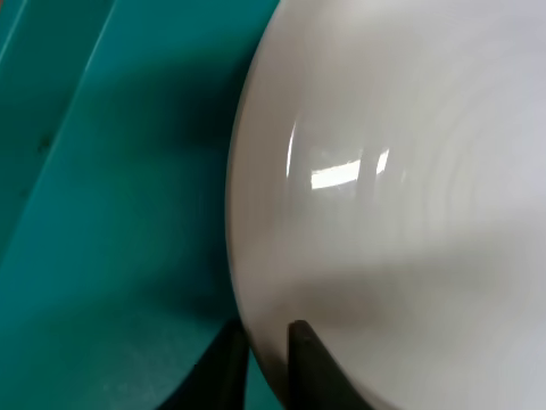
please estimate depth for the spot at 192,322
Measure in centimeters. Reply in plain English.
Seen from the camera, the spot at 192,322 lies at a depth of 10.9 cm.
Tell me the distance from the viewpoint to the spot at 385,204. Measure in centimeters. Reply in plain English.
The distance between the lens and the spot at 385,204 is 9.9 cm.
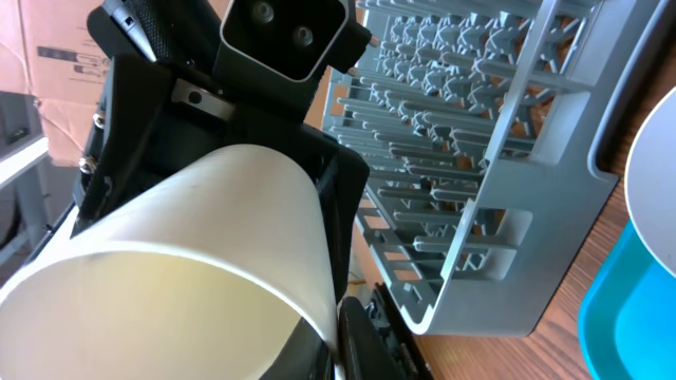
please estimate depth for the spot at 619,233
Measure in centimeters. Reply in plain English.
Seen from the camera, the spot at 619,233 lies at a depth of 23.5 cm.
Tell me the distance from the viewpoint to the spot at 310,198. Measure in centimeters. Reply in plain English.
The distance between the lens and the spot at 310,198 is 11.9 cm.
